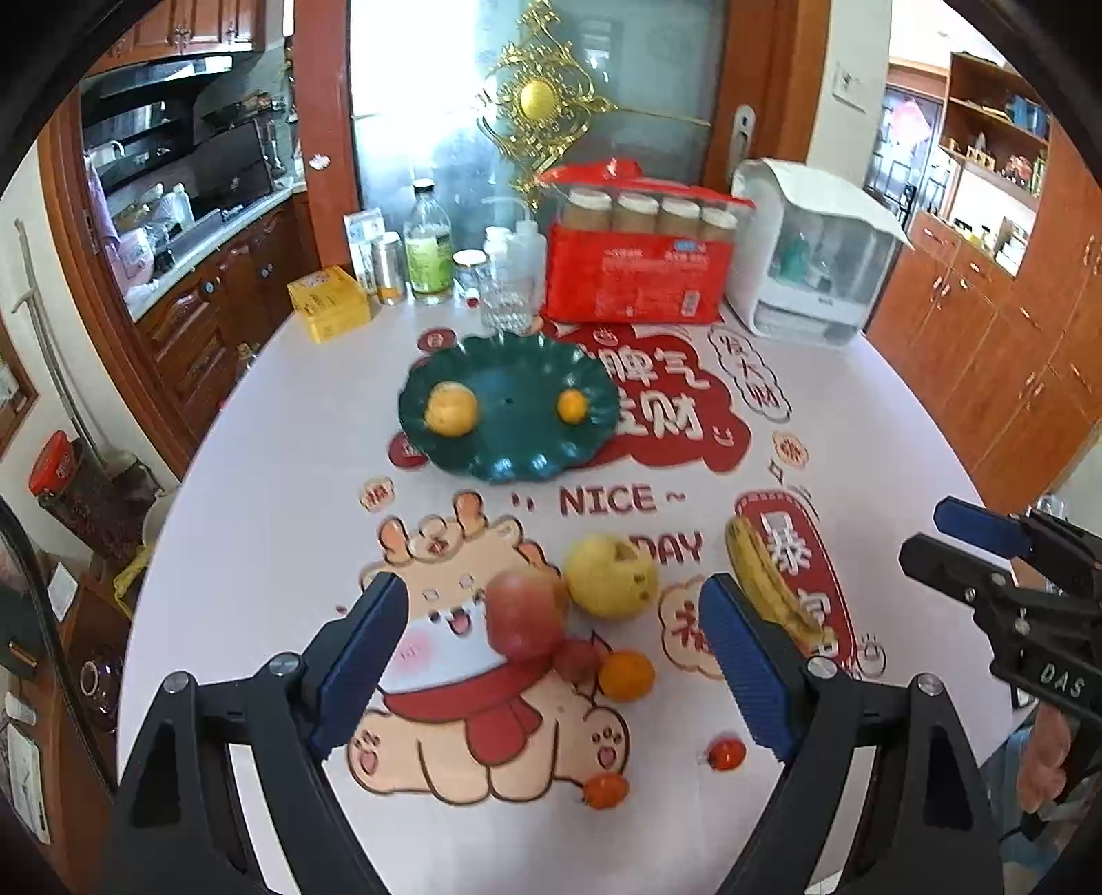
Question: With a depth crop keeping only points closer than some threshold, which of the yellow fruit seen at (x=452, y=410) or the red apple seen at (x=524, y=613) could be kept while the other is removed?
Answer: the red apple

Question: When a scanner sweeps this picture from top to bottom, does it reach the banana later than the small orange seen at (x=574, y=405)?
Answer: yes

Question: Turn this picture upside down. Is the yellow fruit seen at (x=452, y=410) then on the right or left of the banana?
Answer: right

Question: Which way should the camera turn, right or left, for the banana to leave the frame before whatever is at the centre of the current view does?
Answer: left

